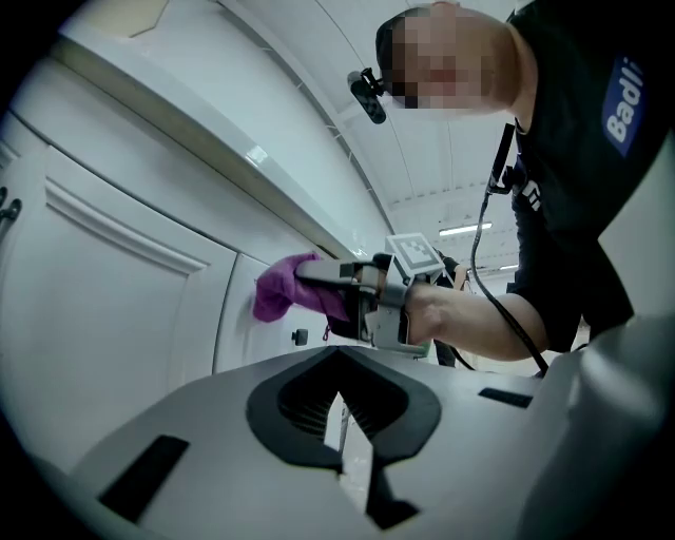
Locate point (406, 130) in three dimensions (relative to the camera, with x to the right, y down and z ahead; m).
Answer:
(0.952, -1.934, 1.655)

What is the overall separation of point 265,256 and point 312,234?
0.407 ft

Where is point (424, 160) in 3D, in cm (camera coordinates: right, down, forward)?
(139.3, -175.9, 205.2)

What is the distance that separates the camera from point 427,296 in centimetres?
17.7

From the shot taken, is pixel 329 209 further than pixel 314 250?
Yes

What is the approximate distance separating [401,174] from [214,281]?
120.31 inches

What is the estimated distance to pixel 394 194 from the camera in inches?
112.34

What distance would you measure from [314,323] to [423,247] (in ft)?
0.84

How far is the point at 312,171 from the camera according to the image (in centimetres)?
120.6

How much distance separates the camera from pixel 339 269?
0.20m

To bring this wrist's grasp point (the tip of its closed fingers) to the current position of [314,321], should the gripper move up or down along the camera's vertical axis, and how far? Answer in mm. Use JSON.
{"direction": "down", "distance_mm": 55}

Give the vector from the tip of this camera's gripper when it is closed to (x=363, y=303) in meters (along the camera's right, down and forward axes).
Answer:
(0.026, -0.011, 0.093)

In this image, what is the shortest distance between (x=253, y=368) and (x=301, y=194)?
0.885 ft

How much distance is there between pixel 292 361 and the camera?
0.08 meters

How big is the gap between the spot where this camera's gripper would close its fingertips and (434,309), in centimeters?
12.7

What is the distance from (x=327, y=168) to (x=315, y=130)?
47.6 cm

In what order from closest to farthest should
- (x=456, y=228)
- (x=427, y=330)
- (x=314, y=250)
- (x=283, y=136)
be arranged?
1. (x=427, y=330)
2. (x=314, y=250)
3. (x=283, y=136)
4. (x=456, y=228)

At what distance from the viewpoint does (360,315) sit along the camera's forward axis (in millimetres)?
201

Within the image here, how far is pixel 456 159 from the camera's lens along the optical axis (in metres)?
1.88

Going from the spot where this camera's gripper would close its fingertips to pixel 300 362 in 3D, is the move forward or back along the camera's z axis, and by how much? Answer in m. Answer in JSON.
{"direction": "back", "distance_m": 0.028}

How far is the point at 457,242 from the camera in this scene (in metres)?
3.85

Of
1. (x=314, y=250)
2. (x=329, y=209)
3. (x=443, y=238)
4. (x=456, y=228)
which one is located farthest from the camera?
(x=443, y=238)

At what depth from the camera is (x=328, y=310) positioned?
0.20 meters

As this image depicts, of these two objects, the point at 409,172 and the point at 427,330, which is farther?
the point at 409,172

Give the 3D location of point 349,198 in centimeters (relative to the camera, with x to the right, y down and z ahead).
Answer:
(14.9, -87.1, 181.8)

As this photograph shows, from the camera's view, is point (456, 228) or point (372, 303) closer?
point (372, 303)

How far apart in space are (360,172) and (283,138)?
172.5 centimetres
